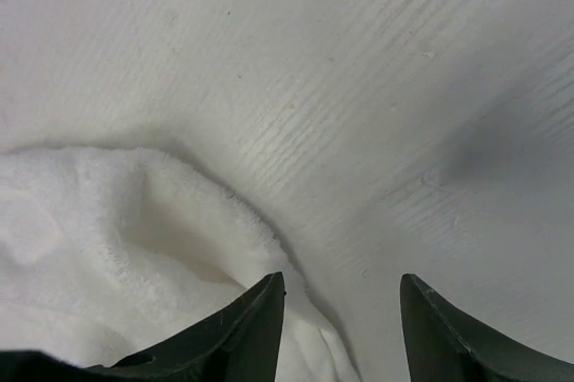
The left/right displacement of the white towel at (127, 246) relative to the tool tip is 10 centimeters left.
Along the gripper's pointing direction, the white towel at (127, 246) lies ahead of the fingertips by 4 centimeters.
